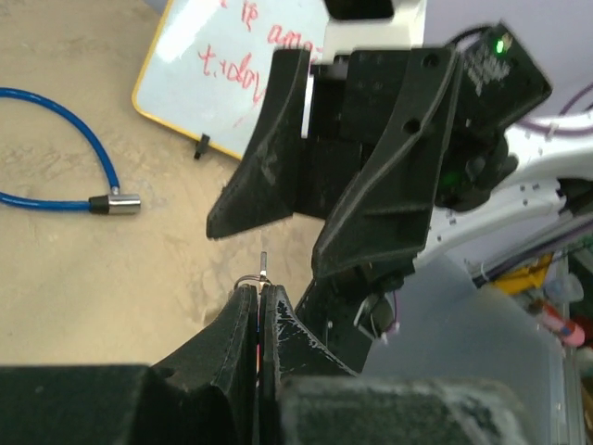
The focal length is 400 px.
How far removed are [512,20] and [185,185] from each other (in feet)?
1.774

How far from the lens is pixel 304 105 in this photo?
24.5 cm

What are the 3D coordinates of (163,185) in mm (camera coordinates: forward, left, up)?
(573, 194, 53)

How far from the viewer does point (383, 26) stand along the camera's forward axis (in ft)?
0.732

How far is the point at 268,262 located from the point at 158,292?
6.78 inches

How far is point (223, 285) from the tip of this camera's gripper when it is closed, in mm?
405

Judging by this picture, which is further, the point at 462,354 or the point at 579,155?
the point at 462,354

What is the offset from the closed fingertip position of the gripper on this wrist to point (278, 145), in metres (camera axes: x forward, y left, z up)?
(0.075, -0.002, 0.070)

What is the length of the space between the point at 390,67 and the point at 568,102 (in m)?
0.562

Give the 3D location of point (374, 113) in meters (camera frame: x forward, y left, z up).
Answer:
(0.219, -0.042, 0.059)

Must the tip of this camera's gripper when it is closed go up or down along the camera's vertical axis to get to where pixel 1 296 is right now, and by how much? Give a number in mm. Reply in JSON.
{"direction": "down", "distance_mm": 49}

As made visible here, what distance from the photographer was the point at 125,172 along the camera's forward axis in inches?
21.69

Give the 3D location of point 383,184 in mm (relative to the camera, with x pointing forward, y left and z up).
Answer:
(185, -40, 17)

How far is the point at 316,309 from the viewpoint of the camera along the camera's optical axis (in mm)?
582

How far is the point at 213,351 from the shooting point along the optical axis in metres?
0.084

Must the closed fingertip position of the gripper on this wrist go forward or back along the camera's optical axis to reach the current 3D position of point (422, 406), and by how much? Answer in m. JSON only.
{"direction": "back", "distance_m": 0.115}

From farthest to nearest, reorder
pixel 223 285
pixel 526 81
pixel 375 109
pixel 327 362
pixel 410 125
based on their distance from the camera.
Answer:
1. pixel 223 285
2. pixel 526 81
3. pixel 375 109
4. pixel 410 125
5. pixel 327 362

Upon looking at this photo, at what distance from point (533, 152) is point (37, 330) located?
1.671 ft

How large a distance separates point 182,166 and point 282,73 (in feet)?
1.364

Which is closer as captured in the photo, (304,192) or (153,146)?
(304,192)

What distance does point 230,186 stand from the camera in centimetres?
20.1

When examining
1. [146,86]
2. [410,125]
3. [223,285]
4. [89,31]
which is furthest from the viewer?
[89,31]

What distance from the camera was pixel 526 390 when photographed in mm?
735

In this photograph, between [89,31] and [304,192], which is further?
[89,31]

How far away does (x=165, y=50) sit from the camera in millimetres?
585

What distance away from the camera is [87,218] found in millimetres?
487

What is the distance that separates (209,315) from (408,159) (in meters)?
0.380
